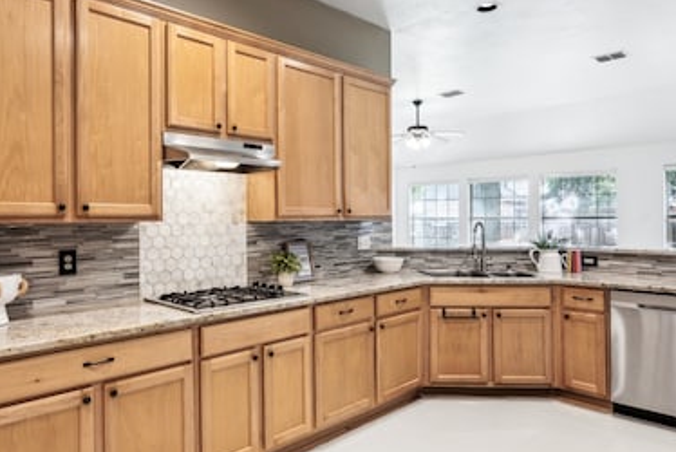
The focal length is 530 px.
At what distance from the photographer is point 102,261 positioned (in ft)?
8.58

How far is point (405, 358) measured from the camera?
379 centimetres

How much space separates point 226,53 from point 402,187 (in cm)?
792

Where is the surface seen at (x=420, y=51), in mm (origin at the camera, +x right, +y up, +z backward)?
(733, 1604, -4941)

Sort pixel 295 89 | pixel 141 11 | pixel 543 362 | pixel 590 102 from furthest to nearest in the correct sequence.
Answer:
pixel 590 102, pixel 543 362, pixel 295 89, pixel 141 11

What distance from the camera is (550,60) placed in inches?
216

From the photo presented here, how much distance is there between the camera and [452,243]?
971 centimetres

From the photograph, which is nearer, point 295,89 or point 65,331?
point 65,331

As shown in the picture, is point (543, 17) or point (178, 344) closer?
point (178, 344)

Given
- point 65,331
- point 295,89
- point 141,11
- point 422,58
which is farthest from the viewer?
point 422,58

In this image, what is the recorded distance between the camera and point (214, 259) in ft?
10.4

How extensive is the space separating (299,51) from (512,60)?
116 inches

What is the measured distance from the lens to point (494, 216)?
9342 millimetres

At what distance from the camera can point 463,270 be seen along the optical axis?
4.70m

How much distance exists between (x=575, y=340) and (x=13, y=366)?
361cm

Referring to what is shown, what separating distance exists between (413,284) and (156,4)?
246 centimetres

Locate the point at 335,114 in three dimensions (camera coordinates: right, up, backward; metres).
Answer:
(-0.03, 0.75, -3.59)

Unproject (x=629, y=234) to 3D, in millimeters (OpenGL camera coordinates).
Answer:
(4087, -114, -7939)

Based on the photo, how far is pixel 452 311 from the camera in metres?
4.01

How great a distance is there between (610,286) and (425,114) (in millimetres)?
4720

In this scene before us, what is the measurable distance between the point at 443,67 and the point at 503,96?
1.85m

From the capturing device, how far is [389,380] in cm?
362

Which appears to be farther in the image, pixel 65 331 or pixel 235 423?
pixel 235 423
